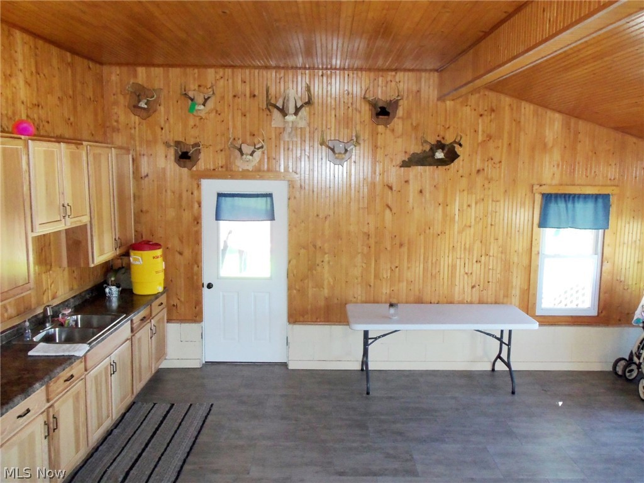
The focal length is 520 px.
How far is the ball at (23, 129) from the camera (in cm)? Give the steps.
Endpoints: (12, 128), (35, 128)
Real size: about 16.4 cm
Apparent size = 35 - 12 = 23 px
Depth = focal length * real size / apparent size = 520 * 16.4 / 23 = 370.8 cm
